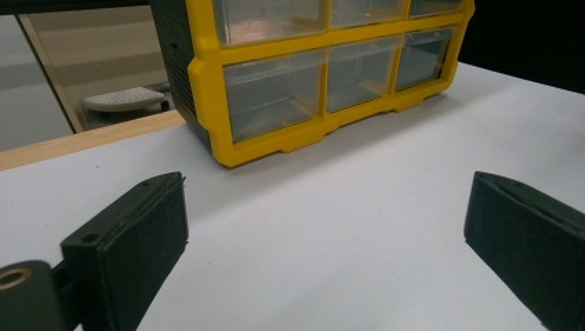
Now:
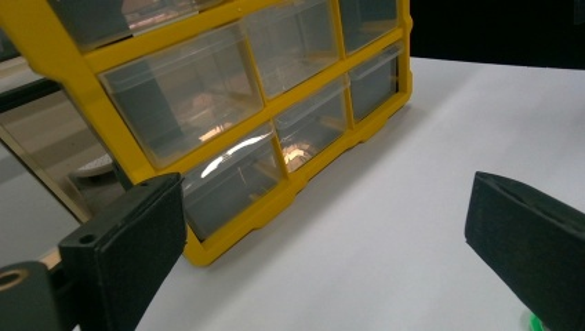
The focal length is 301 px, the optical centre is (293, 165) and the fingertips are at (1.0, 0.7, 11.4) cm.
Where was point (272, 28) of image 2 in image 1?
out of view
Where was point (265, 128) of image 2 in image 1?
[320, 53]
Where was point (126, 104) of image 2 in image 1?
out of view
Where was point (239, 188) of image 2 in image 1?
[273, 115]
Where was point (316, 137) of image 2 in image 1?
[352, 95]
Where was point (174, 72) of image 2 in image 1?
out of view
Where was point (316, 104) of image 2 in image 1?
[371, 50]
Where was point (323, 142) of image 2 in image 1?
[361, 98]
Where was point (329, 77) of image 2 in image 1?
[388, 31]
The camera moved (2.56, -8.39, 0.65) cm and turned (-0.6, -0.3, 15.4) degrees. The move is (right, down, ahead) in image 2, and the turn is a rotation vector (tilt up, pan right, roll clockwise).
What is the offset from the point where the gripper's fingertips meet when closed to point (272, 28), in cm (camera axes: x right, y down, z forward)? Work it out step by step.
Match in image 1: out of view, so can't triangulate
Depth: about 27.3 cm
Right of the camera: about -1.9 cm
Down from the camera: about -12.6 cm
Offset = (right, down, depth) - fingertips = (-1.9, -12.6, 27.3) - (1.0, 0.7, 11.4) = (-2.9, -13.3, 15.9) cm
If I closed now, would that point be between the fingertips? no
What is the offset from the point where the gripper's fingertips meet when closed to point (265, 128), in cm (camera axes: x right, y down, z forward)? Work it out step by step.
Match in image 1: (320, 53)
Lens distortion: small
With the camera's turn undone = (320, 53) rotated by (0.6, 0.3, -15.4) degrees = (290, 46)
Parallax in y = 46 - 128 = -82 px
Pixels from centre = 46 - 165 = -119 px
Depth = (focal length * move down - pixels from centre * move ahead) / parallax = (301 * (-8.39) - (-119) * 0.65) / (-82) = (-2525.39 - (-77.35)) / (-82) = -2448.04 / (-82) = 29.9 cm
Right of the camera = (x - centre x) * depth / focal length = (265 - 293) * 29.9 / 301 = -2.8 cm
Down from the camera = (y - centre y) * depth / focal length = (128 - 165) * 29.9 / 301 = -3.7 cm
Offset = (right, down, depth) - fingertips = (-2.8, -3.7, 29.9) - (1.0, 0.7, 11.4) = (-3.8, -4.4, 18.5) cm
If I closed now, would that point be between the fingertips? no
